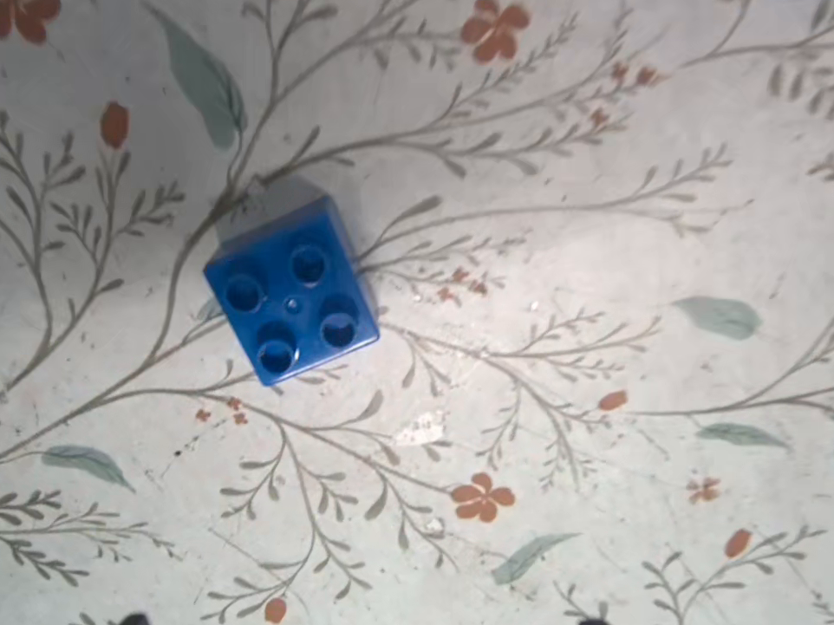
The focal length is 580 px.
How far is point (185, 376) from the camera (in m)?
0.161
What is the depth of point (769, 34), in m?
0.135
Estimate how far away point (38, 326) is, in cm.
15.4
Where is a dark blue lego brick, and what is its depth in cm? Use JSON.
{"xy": [285, 282], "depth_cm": 13.2}
